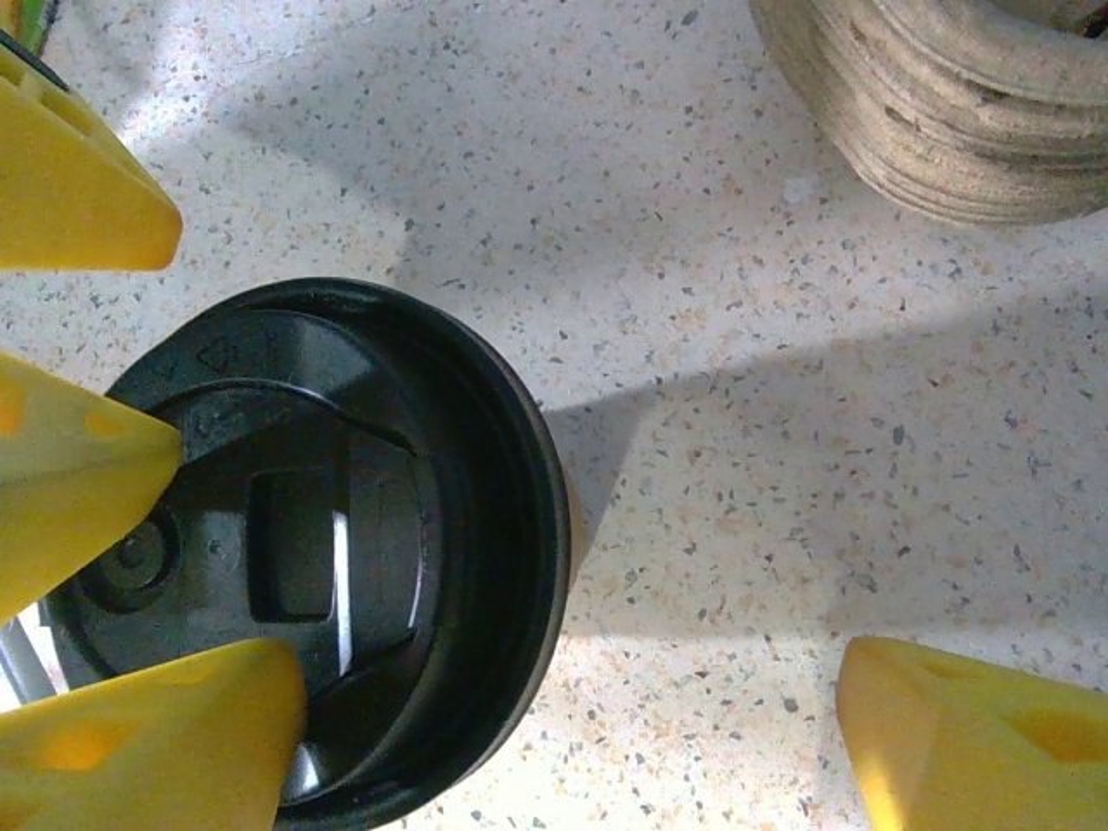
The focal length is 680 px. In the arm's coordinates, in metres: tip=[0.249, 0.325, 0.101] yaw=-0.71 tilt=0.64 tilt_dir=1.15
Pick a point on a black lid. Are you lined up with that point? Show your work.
Black lid: at (345, 537)
Going straight down, the gripper lands at: (573, 667)
Gap right in the picture ≈ -0.028 m
Gap up in the picture ≈ 0.019 m
Picture right, in the arm's axes = (cos(yaw), sin(yaw)) = (cos(-0.71), sin(-0.71)) = (0.758, -0.652)
Picture up, in the arm's axes = (-sin(yaw), cos(yaw)) = (0.652, 0.758)
Move = gap right × picture right + gap up × picture up = -0.028 × (0.758, -0.652) + 0.019 × (0.652, 0.758) = (-0.009, 0.033) m
Goal = tip + move = (0.249, 0.325) + (-0.009, 0.033) = (0.240, 0.358) m
Distance to move = √((-0.009)² + 0.033²) = 0.034 m
Lined up (within 0.02 m)? 0.034 ≥ 0.02, so no
